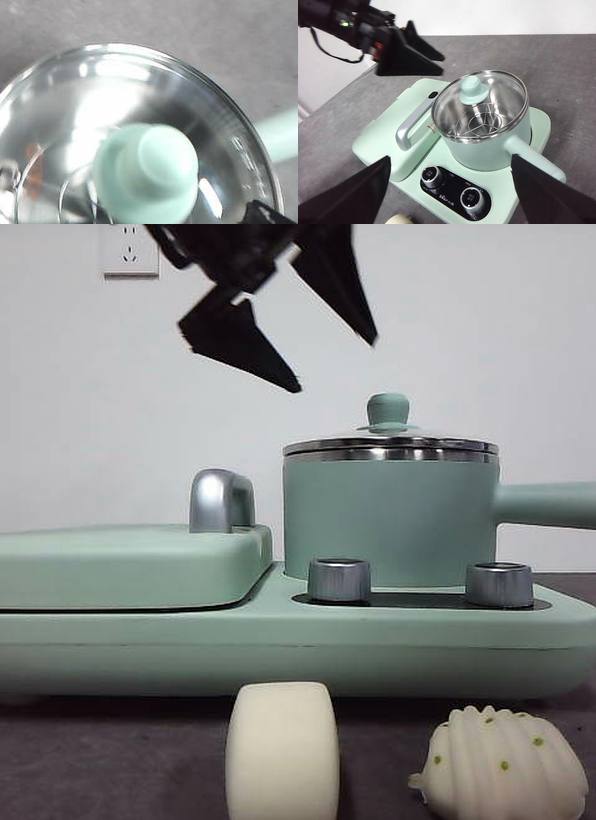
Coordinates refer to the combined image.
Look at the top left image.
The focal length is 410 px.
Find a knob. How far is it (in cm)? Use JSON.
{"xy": [147, 175], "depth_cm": 16.2}
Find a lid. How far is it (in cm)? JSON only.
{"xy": [124, 198], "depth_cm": 17.5}
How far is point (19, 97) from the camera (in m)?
0.201
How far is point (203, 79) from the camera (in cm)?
23.6
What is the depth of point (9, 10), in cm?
39.7
